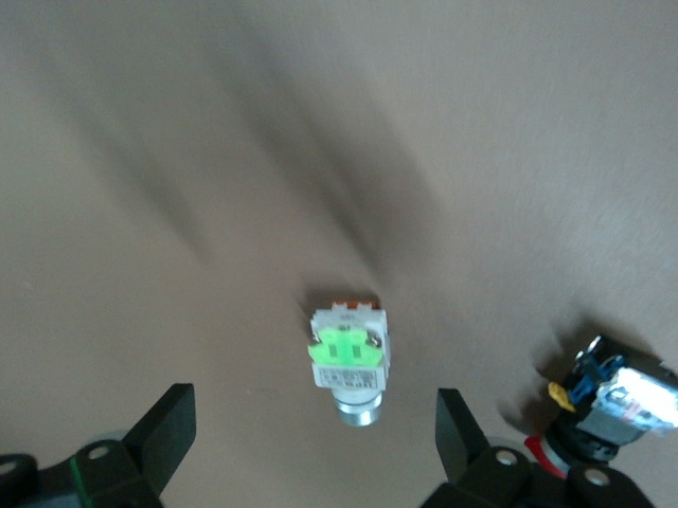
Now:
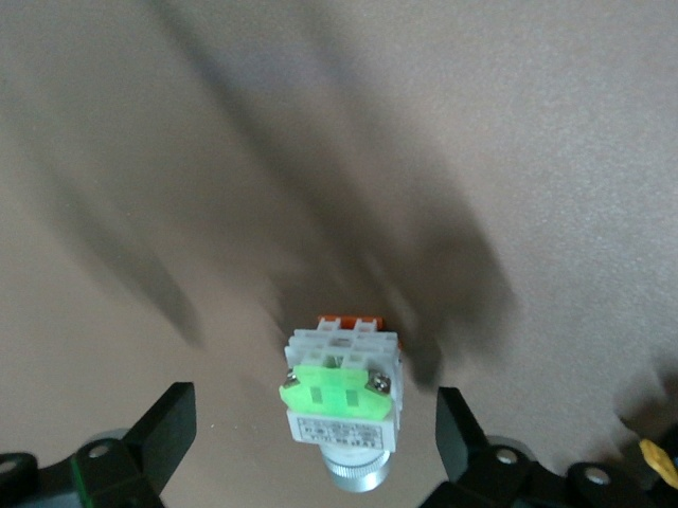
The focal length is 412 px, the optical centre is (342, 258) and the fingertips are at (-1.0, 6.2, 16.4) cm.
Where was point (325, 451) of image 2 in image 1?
[336, 394]
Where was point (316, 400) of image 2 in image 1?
[333, 354]
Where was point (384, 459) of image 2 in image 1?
[378, 399]
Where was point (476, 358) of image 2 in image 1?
[439, 329]
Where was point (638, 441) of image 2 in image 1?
[548, 384]
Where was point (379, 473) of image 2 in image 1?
[374, 410]
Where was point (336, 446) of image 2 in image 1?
[345, 388]
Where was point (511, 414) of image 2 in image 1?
[464, 370]
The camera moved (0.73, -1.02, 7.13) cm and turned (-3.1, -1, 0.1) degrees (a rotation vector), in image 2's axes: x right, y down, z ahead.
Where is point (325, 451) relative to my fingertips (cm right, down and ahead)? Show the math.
In image 1: (336, 394)
Lens distortion: small
Corrected for the turn = (336, 394) rotated by (3.1, 1, -0.1) degrees = (343, 370)
Parallax in y = 370 − 451 = -81 px
Pixels from centre = 370 − 258 = 112 px
Depth = (focal length × move down − pixels from centre × move ahead) / parallax = (412 × (-1.02) − 112 × 7.13) / (-81) = (-420.24 − 798.56) / (-81) = -1218.8 / (-81) = 15.0 cm
Right of the camera = (x − centre x) × depth / focal length = (325 − 342) × 15.0 / 412 = -0.6 cm
Down from the camera = (y − centre y) × depth / focal length = (451 − 258) × 15.0 / 412 = 7.0 cm
Offset = (right, down, depth) − fingertips = (-0.6, 7.0, 15.0) − (-1.0, 6.2, 16.4) = (0.4, 0.8, -1.4) cm
Between the fingers? yes
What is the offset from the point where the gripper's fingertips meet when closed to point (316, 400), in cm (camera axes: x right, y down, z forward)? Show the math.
In image 1: (333, 354)
Lens distortion: small
Corrected for the turn = (333, 354) rotated by (3.1, 1, -0.1) degrees = (340, 331)
Parallax in y = 331 − 400 = -69 px
Pixels from centre = 331 − 258 = 73 px
Depth = (focal length × move down − pixels from centre × move ahead) / parallax = (412 × (-1.02) − 73 × 7.13) / (-69) = (-420.24 − 520.49) / (-69) = -940.73 / (-69) = 13.6 cm
Right of the camera = (x − centre x) × depth / focal length = (316 − 342) × 13.6 / 412 = -0.9 cm
Down from the camera = (y − centre y) × depth / focal length = (400 − 258) × 13.6 / 412 = 4.7 cm
Offset = (right, down, depth) − fingertips = (-0.9, 4.7, 13.6) − (-1.0, 6.2, 16.4) = (0.1, -1.5, -2.8) cm
Between the fingers? maybe
